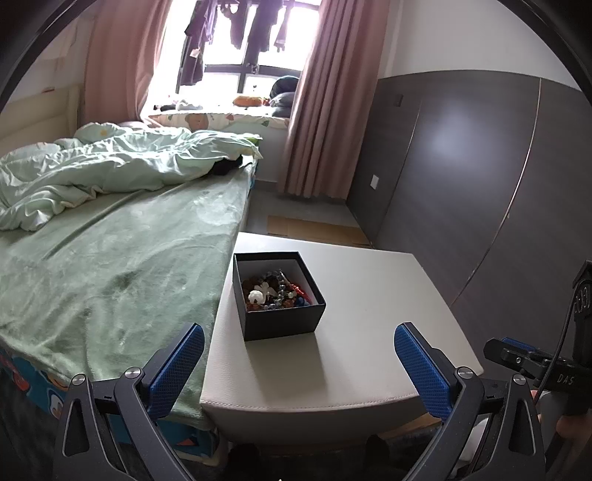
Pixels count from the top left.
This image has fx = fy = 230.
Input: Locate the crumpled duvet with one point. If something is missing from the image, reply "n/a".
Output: (111, 170)
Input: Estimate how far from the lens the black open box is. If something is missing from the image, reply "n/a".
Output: about 11.9 inches
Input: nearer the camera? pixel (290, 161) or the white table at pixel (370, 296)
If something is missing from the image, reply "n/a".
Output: the white table at pixel (370, 296)
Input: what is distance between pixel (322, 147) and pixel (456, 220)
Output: about 45.5 inches
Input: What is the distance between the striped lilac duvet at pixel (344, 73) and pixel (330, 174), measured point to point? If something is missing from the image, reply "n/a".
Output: n/a
